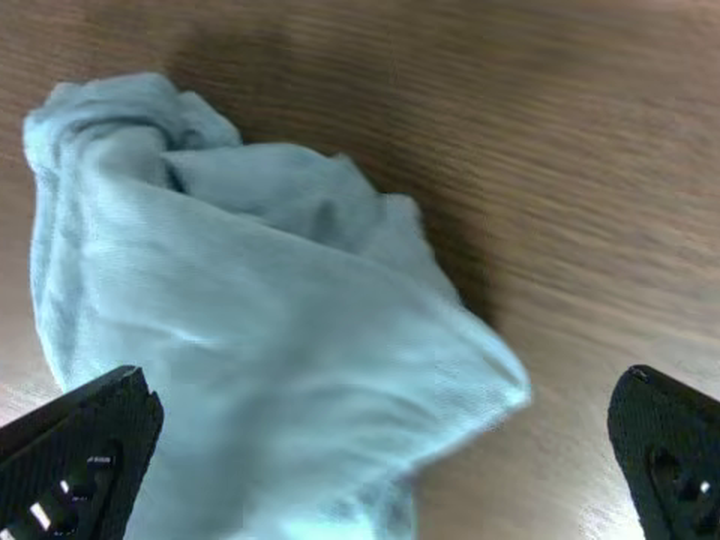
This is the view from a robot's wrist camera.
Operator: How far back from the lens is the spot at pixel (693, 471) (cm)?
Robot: That's 7.0 cm.
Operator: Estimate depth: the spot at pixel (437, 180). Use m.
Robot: It's roughly 0.175 m from the lens.
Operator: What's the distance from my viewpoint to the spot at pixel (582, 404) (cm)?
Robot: 17.0 cm.
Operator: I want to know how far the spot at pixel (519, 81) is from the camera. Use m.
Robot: Around 0.158 m.
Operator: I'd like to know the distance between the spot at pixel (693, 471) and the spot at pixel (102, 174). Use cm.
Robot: Roughly 17.3 cm in a straight line.
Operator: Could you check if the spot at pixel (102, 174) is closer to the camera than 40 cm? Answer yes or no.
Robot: Yes
